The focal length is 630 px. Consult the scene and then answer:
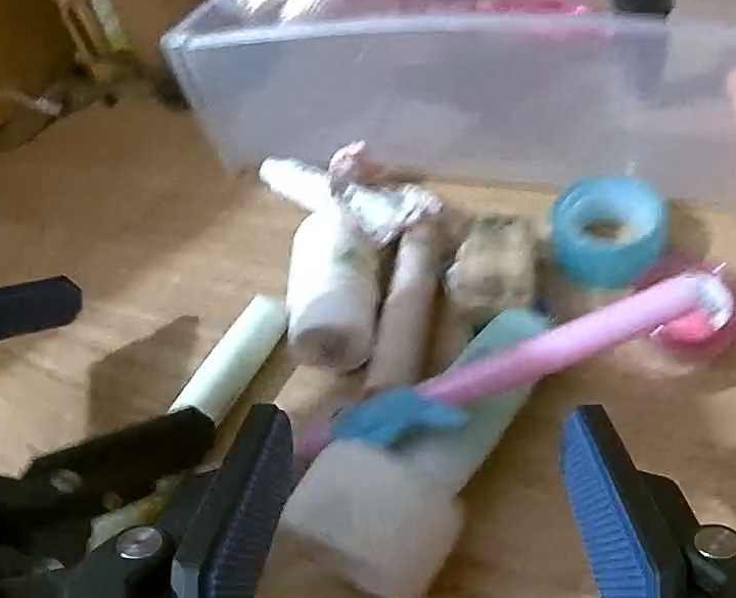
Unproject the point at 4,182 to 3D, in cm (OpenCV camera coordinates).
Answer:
(-25.6, -7.7, 38.5)

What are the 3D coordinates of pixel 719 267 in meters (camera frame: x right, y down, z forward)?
(0.114, -0.009, 0.184)

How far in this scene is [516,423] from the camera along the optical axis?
6.80 inches

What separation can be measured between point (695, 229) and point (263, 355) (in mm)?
155

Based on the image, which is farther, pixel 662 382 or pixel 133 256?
pixel 133 256

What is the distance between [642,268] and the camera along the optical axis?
18.6 cm

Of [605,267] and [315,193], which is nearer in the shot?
[605,267]

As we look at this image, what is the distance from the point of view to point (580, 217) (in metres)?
0.201

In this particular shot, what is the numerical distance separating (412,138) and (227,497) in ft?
0.601

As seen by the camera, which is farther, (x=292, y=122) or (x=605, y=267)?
(x=292, y=122)

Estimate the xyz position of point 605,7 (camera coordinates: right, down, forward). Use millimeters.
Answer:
(128, -159, 301)

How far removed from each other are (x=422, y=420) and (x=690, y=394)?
0.079 m

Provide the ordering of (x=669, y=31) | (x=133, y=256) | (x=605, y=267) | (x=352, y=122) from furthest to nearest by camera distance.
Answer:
1. (x=133, y=256)
2. (x=352, y=122)
3. (x=605, y=267)
4. (x=669, y=31)

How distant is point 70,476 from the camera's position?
0.430 feet

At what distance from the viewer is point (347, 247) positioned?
0.656ft

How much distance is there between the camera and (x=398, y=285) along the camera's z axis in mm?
200

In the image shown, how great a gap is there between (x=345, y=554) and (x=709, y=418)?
0.105 metres

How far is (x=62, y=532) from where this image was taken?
0.121m

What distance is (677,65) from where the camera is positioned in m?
0.166

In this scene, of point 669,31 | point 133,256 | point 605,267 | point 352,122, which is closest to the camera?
point 669,31

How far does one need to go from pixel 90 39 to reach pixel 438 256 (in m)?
0.294

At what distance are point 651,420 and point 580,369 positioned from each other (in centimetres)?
2.7

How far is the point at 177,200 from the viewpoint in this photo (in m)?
0.299
